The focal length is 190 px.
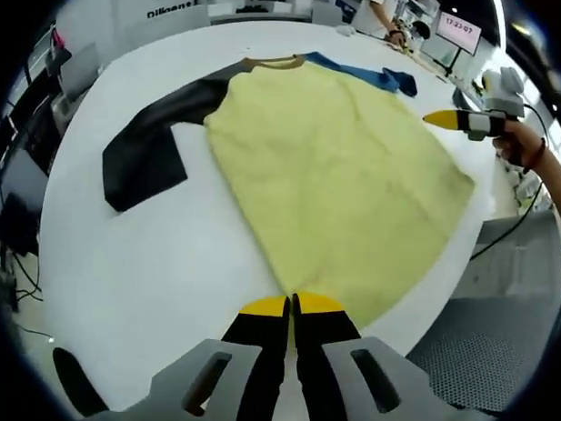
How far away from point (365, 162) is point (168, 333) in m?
0.244

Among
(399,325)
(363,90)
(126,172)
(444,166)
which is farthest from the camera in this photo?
(363,90)

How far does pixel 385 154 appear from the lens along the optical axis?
0.664ft

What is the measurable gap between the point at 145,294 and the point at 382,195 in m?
0.232

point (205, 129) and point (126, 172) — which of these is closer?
point (126, 172)

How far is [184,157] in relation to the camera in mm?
173

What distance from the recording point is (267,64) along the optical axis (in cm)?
28.1

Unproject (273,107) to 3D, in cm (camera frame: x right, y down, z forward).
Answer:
(-1.0, -12.3, 20.9)

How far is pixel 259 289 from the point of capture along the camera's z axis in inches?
5.09

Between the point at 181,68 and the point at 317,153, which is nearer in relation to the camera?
the point at 317,153

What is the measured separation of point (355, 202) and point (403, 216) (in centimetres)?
5.7

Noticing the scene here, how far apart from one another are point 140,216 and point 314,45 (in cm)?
61.2

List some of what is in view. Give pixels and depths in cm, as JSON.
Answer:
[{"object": "big white table", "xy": [146, 272], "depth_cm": 12.2}, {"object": "shirt", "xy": [328, 181], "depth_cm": 17.2}]

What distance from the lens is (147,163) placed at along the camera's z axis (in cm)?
16.1

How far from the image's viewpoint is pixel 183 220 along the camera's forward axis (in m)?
0.145

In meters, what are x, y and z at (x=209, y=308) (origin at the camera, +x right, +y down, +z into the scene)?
(-0.051, 0.070, 0.119)

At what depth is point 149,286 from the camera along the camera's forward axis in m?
0.118

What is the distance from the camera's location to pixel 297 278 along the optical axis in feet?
0.416
